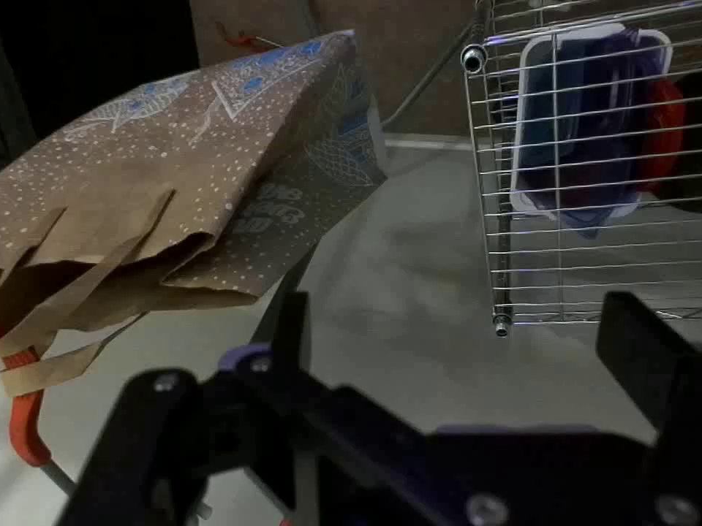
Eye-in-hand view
I want to know how far the surface at (365,99) is from the camera. A rough figure will do.
=> around 550 mm
How far from the surface at (646,166) is the surface at (635,155)? A rough figure will do.
=> around 30 mm
Find the depth of the surface at (596,159). A rough figure will do.
=> around 805 mm
